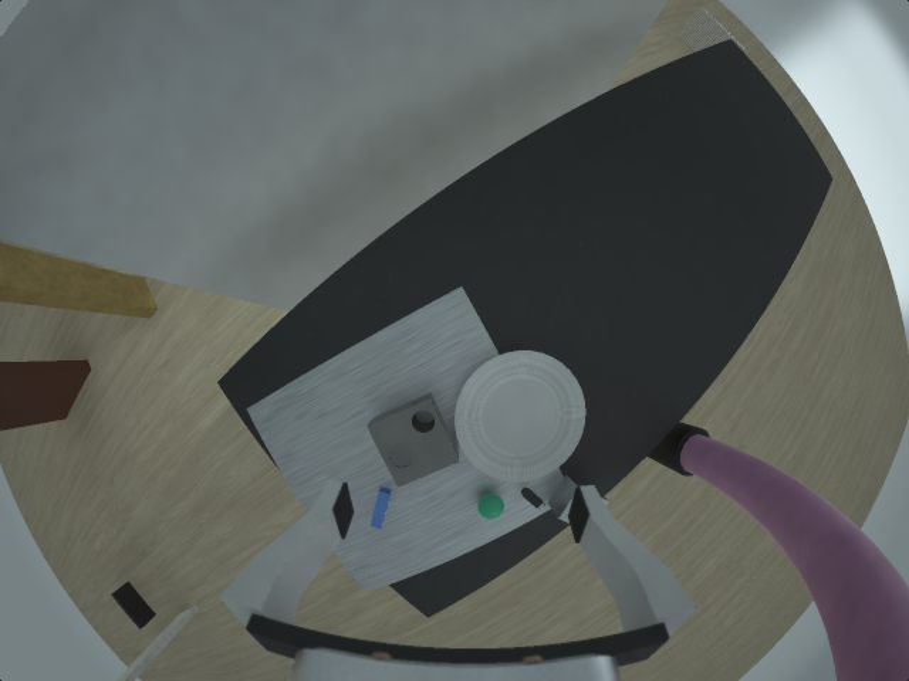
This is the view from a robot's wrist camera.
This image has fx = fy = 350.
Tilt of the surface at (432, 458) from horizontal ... 0°
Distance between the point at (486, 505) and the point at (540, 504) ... 92 mm
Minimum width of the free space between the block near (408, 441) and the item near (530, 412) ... 6 mm
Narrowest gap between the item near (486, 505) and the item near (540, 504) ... 32 mm
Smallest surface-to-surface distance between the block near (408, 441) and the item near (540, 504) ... 121 mm
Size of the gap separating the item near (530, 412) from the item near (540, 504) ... 21 mm
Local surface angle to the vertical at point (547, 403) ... 88°
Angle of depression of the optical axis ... 88°
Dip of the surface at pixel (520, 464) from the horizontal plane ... 24°
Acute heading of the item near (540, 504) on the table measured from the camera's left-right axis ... 45°
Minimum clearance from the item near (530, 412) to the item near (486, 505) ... 26 mm
